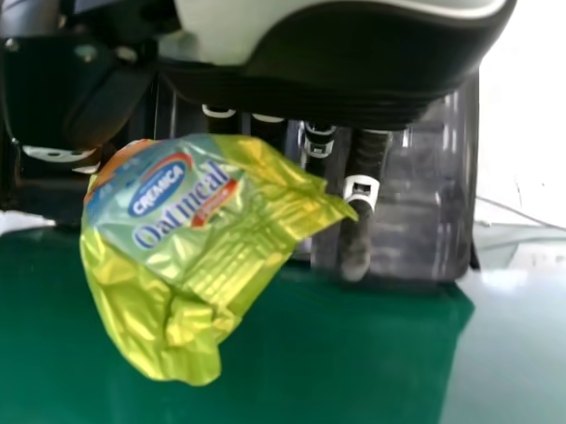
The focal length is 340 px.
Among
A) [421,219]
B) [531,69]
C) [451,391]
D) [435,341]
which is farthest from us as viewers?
[531,69]

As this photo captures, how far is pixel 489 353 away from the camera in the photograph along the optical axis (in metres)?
0.14

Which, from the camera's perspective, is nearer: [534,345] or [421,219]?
[534,345]

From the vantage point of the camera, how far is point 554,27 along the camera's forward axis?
0.57 metres

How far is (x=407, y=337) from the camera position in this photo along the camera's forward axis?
160 millimetres

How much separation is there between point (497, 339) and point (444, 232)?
0.263ft

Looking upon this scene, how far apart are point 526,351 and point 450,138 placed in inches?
5.40

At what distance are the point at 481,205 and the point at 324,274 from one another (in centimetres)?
54.0

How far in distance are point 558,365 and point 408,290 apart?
11.8 cm

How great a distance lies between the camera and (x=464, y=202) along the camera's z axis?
0.20 m

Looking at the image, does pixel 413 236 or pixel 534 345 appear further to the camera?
pixel 413 236

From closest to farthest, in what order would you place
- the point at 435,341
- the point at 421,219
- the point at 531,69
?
1. the point at 435,341
2. the point at 421,219
3. the point at 531,69

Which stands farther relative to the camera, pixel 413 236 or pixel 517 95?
pixel 517 95

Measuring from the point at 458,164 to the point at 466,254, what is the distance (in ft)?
0.20

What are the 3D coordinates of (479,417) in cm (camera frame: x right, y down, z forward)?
(6.8, 7.4, 9.4)

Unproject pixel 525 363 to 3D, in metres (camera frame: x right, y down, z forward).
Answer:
(0.110, 0.072, 0.122)

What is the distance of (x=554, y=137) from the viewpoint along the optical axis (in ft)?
1.94

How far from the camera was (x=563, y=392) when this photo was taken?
0.10 m

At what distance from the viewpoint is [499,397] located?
0.339ft

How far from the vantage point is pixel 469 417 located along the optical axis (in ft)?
0.31

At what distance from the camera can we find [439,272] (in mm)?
210

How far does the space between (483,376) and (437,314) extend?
69 millimetres

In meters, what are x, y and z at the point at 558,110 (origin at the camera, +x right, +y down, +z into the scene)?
(0.621, -0.218, 0.586)
